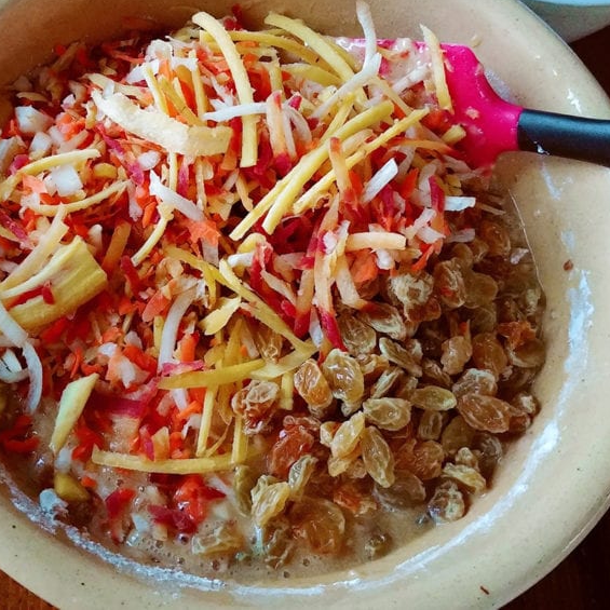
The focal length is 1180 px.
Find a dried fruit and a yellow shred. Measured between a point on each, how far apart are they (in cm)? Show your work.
Dried fruit: at (343, 379), depth ~ 35.8 cm
Yellow shred: at (238, 83), depth ~ 37.9 cm
Offset in the image plane ~ 9.8 cm
Depth offset = 37.9 - 35.8 = 2.1 cm
Total distance = sqrt(offset in the image plane**2 + depth offset**2) = sqrt(9.8**2 + 2.1**2) = 10.0 cm
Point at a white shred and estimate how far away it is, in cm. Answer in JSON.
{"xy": [0, 313], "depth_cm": 36.7}
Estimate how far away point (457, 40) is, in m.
0.40
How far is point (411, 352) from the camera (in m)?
0.37
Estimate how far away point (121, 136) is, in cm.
38.3
